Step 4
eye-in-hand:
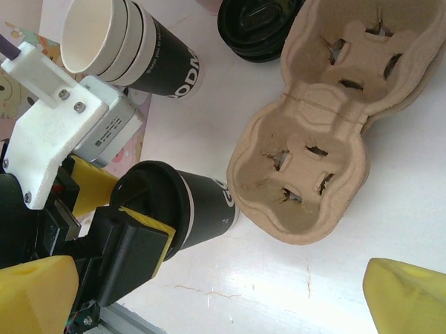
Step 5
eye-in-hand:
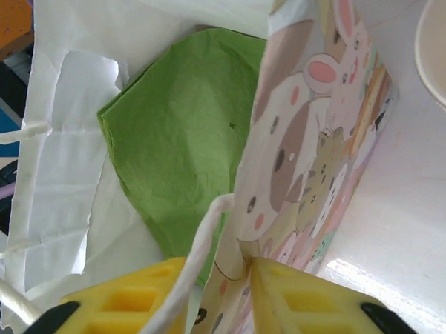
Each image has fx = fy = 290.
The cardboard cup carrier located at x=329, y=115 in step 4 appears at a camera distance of 0.22 m.
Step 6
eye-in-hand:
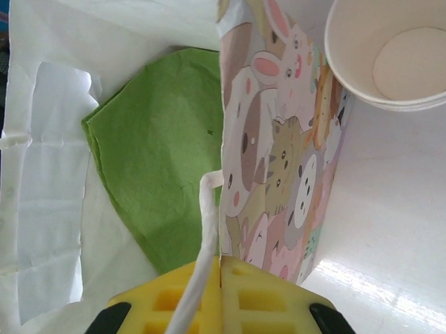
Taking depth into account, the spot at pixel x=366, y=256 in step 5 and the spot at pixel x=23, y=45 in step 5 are 0.35 m apart.
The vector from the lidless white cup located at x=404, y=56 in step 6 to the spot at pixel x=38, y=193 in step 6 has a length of 0.33 m.
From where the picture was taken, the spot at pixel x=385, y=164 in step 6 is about 0.29 m away.
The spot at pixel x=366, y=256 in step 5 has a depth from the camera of 0.29 m.
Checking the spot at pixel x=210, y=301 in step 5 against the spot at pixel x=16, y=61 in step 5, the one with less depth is the spot at pixel x=210, y=301 in step 5.
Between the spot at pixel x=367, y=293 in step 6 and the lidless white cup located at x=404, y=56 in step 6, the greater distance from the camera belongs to the spot at pixel x=367, y=293 in step 6.
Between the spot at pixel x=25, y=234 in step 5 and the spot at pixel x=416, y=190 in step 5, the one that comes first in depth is the spot at pixel x=25, y=234 in step 5.
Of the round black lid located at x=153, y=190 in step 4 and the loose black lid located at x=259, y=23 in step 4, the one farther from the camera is the loose black lid.
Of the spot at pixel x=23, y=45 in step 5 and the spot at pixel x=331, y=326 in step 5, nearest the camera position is the spot at pixel x=331, y=326 in step 5.
